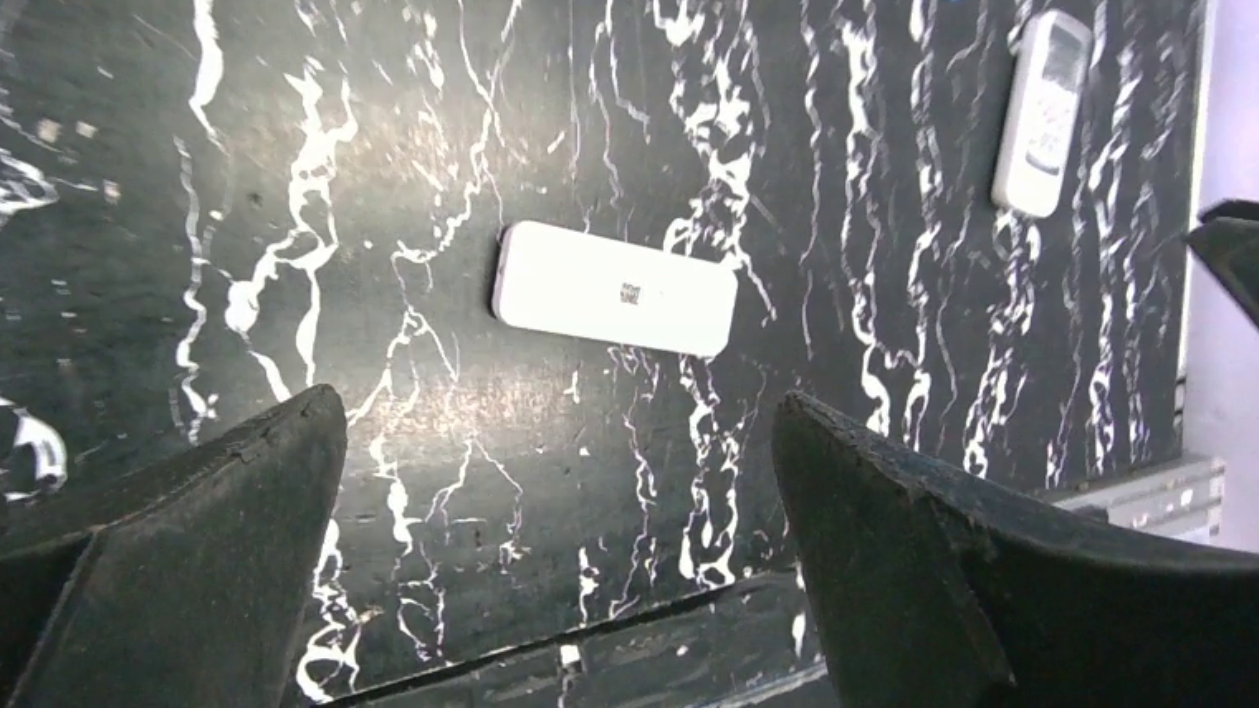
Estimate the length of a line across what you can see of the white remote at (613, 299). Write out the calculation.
Actual span ~ 4.8 cm
Opposite edges: (606, 339), (624, 243)
Span in the image = sqrt((624 - 606)**2 + (339 - 243)**2) = 98 px
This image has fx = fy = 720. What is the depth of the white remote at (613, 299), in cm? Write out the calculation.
Depth = focal length * actual span / span in the image = 720 * 4.8 / 98 = 35.3 cm
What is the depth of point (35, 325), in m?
0.265
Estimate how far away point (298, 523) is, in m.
0.125
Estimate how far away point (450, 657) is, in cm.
35.2
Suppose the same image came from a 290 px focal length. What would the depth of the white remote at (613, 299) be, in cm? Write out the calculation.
Depth = focal length * actual span / span in the image = 290 * 4.8 / 98 = 14.2 cm
